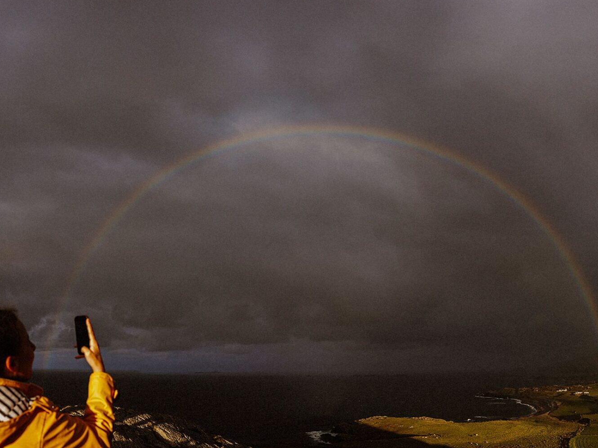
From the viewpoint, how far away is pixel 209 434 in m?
17.6

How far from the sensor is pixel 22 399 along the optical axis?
2.78 meters

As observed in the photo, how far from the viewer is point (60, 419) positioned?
2796 mm

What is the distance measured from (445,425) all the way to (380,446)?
19197mm

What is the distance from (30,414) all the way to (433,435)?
215 ft

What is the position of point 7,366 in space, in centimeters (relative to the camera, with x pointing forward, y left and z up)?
(288, 168, -82)

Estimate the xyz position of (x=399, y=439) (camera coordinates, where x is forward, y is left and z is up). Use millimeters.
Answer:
(61374, -11508, -24895)

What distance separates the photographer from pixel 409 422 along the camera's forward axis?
77157 millimetres

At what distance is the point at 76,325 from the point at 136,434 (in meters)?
12.1

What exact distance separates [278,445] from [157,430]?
148 ft

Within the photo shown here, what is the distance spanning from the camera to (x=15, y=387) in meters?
2.85

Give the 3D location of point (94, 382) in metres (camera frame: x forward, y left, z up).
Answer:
(3.07, 1.24, -0.96)

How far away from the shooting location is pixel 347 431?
79.5 meters

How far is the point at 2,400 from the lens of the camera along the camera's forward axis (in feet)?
8.92

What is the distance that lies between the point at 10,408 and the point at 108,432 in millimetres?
551

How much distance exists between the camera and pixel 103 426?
2.92m

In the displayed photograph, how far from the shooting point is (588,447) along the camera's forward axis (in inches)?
2271

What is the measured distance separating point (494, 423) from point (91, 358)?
78.4 meters
